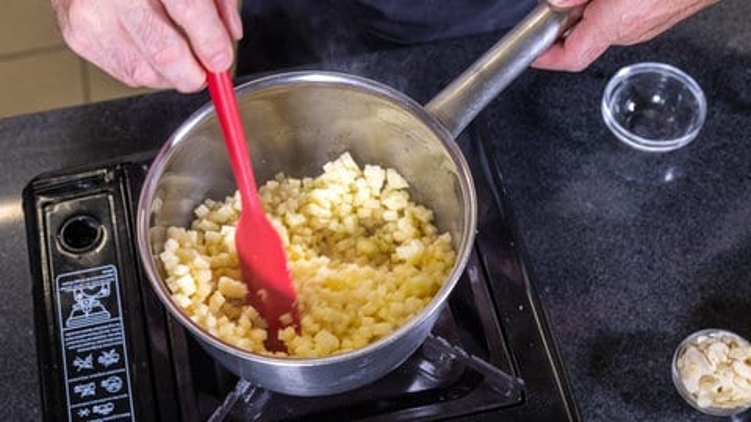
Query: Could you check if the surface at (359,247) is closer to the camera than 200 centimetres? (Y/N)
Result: Y.
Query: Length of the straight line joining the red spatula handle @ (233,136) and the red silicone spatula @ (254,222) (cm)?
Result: Approx. 6.4 centimetres.
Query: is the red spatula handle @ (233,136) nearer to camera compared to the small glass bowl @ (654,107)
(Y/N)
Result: Y.
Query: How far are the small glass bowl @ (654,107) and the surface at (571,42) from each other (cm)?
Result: Approx. 13.2 centimetres.
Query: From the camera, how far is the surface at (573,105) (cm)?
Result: Approx. 100.5 centimetres.
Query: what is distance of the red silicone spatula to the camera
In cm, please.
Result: Approx. 87.6 centimetres.
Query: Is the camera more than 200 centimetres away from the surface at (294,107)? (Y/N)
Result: N.
